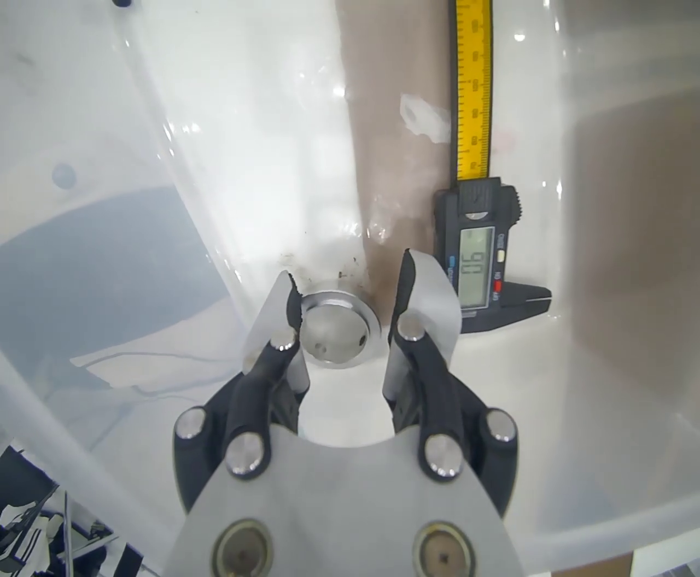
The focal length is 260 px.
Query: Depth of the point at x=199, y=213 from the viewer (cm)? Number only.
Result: 12.7
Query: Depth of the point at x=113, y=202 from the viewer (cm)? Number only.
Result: 12.6
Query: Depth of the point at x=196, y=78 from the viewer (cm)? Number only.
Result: 10.5
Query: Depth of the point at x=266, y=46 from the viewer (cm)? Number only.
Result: 10.1
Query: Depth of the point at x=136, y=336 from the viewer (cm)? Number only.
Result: 15.8
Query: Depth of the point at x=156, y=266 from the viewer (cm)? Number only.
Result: 13.8
